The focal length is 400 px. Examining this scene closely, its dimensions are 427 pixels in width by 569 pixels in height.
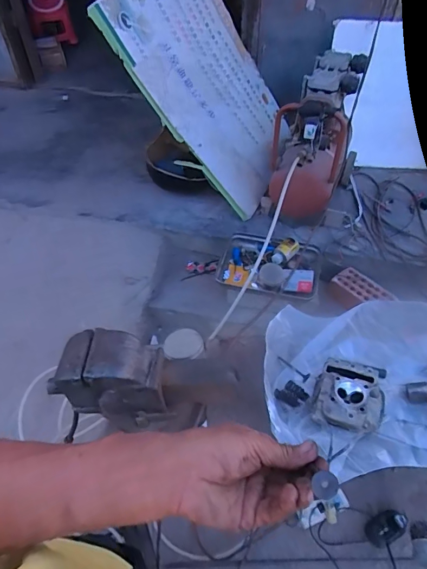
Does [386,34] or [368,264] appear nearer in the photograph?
[368,264]

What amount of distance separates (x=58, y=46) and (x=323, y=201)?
1964 mm

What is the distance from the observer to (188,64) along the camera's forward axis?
1491mm

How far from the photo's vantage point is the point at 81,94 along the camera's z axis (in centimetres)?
225.8

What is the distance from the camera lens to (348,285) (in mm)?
1438

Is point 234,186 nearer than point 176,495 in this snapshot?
No

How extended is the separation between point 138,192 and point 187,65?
0.52 meters

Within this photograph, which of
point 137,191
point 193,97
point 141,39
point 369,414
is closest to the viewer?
point 369,414

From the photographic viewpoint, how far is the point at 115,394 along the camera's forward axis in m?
0.69

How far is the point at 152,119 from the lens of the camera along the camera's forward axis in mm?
2022

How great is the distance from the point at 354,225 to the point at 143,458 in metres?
1.40

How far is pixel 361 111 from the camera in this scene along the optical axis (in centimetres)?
177.2

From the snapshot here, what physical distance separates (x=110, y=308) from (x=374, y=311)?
95.7 cm

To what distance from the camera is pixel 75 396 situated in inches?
28.42

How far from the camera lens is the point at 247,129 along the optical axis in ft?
5.41

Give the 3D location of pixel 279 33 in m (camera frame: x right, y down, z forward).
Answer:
(0.319, -1.205, 1.912)

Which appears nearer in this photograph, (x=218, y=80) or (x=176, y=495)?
(x=176, y=495)

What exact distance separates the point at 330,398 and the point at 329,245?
853mm

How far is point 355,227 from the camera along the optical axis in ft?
5.02

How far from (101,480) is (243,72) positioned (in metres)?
1.71

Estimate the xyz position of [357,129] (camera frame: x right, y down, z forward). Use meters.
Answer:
(0.636, -0.687, 1.759)

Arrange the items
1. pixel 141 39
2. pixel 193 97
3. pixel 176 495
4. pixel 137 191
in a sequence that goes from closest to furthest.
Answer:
pixel 176 495, pixel 141 39, pixel 193 97, pixel 137 191

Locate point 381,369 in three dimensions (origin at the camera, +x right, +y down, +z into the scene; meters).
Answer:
(0.339, 0.173, 0.805)
